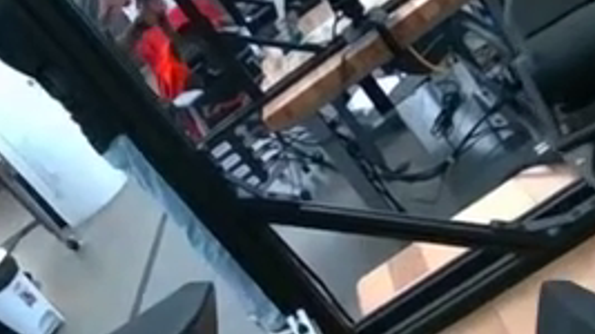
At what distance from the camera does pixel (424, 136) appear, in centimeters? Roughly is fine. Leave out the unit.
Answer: 289
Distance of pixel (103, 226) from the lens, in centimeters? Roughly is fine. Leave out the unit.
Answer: 562
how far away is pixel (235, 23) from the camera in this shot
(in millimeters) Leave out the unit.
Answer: 2834
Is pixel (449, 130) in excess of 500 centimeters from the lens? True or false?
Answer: False
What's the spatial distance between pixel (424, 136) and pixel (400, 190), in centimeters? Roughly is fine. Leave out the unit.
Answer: 40
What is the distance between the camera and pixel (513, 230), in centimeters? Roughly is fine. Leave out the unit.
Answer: 69
